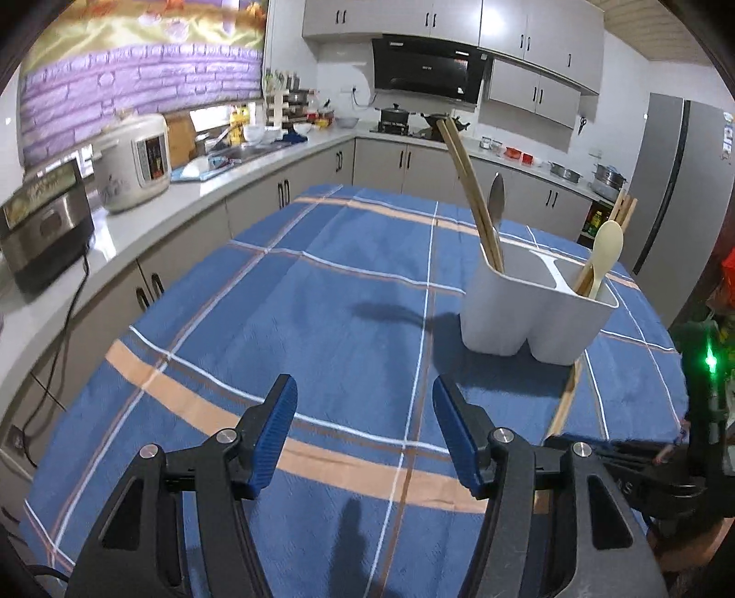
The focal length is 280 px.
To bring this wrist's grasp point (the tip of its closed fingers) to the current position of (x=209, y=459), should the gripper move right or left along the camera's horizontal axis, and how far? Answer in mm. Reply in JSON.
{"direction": "left", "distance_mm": 43}

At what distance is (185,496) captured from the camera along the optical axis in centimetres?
13.3

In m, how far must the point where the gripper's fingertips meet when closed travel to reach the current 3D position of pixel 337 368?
0.112

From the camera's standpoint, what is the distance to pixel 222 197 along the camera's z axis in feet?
2.353

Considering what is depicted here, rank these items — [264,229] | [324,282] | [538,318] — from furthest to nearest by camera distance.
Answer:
[264,229] → [324,282] → [538,318]

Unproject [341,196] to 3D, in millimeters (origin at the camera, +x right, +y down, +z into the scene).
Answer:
(-51, -228, 553)

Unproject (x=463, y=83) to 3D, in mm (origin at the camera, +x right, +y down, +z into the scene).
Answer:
(788, -1800, 1650)

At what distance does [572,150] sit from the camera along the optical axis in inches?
71.49

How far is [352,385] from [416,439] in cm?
6.9

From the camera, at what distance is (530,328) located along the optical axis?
0.232 meters

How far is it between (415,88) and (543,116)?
1.097m

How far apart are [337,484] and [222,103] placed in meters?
1.727

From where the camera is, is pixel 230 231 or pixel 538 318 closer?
pixel 538 318

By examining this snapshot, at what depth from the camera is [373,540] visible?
0.440 feet

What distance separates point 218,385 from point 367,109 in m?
2.675

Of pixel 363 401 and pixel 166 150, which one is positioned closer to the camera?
pixel 363 401

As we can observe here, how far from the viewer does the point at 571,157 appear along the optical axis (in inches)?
73.34

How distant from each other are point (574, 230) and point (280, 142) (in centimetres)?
227.8

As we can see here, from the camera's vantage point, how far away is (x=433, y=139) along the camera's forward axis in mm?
1920

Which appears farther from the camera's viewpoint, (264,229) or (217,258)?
(264,229)

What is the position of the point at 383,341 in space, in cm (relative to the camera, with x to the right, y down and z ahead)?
(1.7, 3.3, 26.7)

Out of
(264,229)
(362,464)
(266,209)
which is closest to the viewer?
(362,464)

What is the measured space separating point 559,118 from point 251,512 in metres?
2.733

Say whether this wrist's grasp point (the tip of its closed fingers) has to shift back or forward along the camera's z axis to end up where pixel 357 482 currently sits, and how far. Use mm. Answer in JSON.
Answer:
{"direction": "forward", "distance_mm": 35}

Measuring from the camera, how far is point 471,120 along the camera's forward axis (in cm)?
197.8

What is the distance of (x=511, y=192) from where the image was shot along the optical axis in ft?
6.013

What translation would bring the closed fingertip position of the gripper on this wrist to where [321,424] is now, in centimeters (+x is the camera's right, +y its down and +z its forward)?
(-3.3, 5.3, 6.7)
